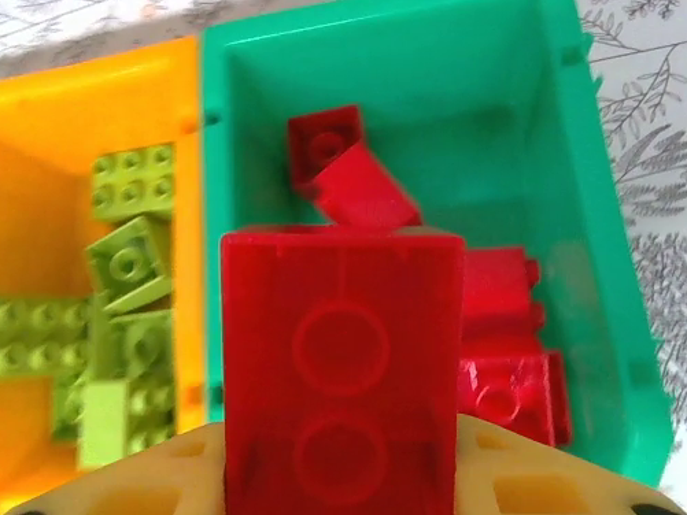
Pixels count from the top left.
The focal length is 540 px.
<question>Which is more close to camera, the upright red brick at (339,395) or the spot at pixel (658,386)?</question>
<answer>upright red brick at (339,395)</answer>
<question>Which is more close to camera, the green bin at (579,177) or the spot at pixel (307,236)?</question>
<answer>spot at pixel (307,236)</answer>
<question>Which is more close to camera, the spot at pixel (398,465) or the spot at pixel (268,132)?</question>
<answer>spot at pixel (398,465)</answer>
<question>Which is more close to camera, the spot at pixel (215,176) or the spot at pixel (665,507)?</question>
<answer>spot at pixel (665,507)</answer>
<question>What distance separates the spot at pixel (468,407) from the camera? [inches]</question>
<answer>7.1</answer>
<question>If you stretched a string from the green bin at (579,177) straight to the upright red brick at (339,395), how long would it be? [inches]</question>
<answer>4.2</answer>
